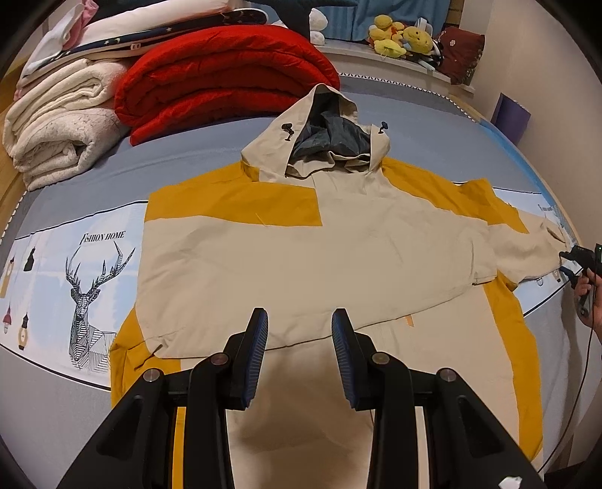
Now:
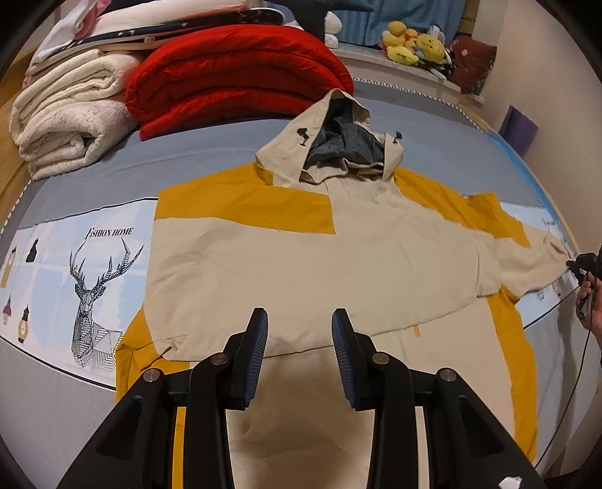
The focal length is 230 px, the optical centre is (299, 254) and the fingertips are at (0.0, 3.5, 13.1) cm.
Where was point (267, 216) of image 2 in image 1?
[254, 212]
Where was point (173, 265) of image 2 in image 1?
[163, 264]
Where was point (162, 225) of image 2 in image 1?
[152, 226]
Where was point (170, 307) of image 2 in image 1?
[161, 305]
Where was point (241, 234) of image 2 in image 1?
[229, 231]
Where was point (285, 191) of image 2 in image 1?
[271, 186]
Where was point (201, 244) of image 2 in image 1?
[190, 242]
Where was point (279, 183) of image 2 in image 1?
[265, 179]
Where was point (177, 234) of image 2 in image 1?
[167, 234]
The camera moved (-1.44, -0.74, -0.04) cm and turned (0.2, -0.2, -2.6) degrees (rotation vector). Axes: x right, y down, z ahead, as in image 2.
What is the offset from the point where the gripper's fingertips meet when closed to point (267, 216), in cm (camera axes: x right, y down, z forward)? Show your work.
In image 1: (254, 212)
Lens distortion: too large to triangulate
Depth ≈ 30.6 cm
Right of the camera = (x − centre x) × depth ÷ focal length = (267 − 299) × 30.6 ÷ 230 = -4.3 cm
Down from the camera = (y − centre y) × depth ÷ focal length = (216 − 254) × 30.6 ÷ 230 = -5.1 cm
From the fingertips = (right, down, depth) − fingertips = (-4.3, -5.1, 30.6) − (0.0, 3.5, 13.1) = (-4.3, -8.6, 17.5) cm
Between the fingers? no
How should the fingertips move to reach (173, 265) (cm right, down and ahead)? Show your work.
In image 1: (163, 264)
Lens distortion: too large to triangulate
Depth ≈ 25.4 cm
Right of the camera ≈ -15.7 cm
Down from the camera ≈ 1.4 cm
From the fingertips = (right, down, depth) − fingertips = (-15.7, 1.4, 25.4) − (0.0, 3.5, 13.1) = (-15.7, -2.1, 12.3) cm
Between the fingers? no
